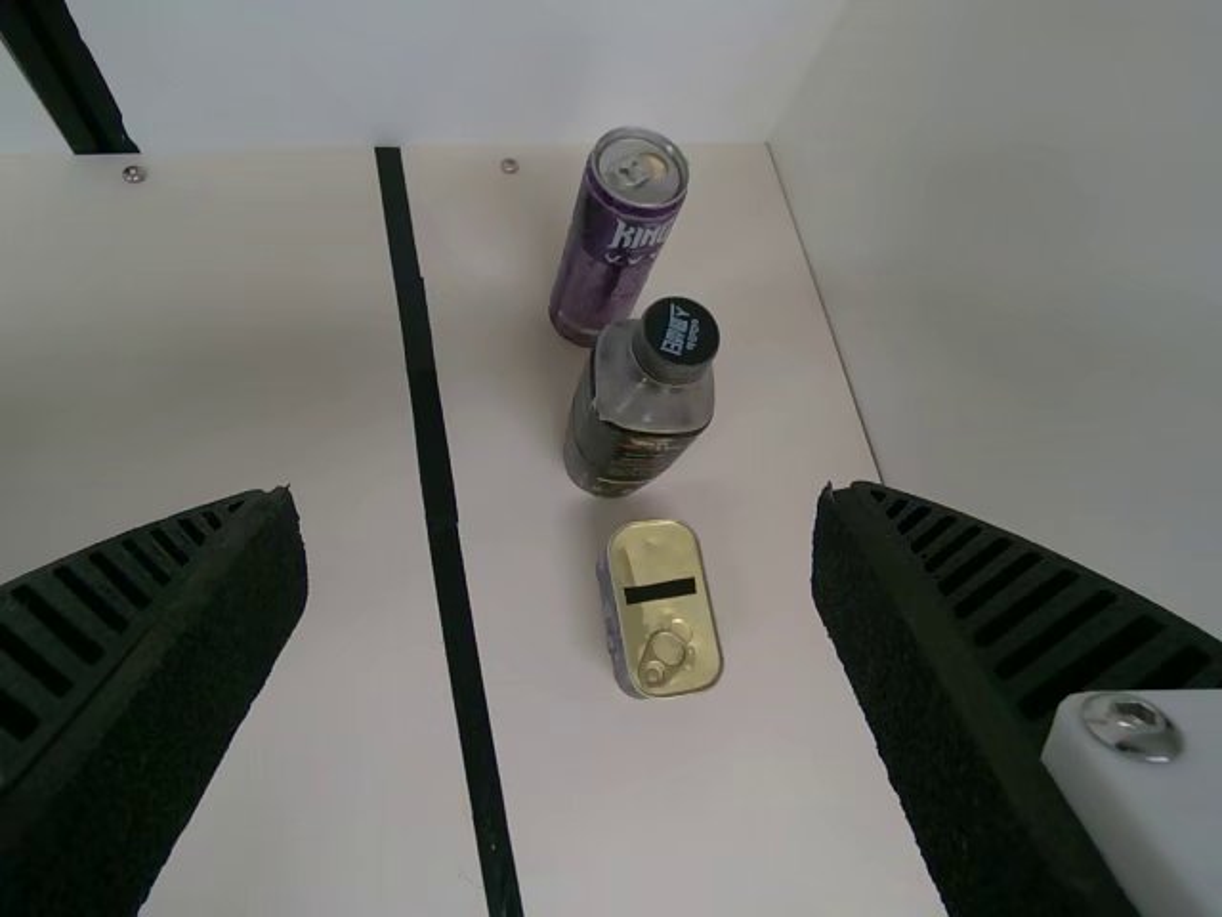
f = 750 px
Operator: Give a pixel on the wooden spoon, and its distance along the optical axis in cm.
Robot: Not in frame
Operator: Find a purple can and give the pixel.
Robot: (615, 241)
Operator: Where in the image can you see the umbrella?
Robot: No umbrella visible
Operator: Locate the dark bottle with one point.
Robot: (638, 423)
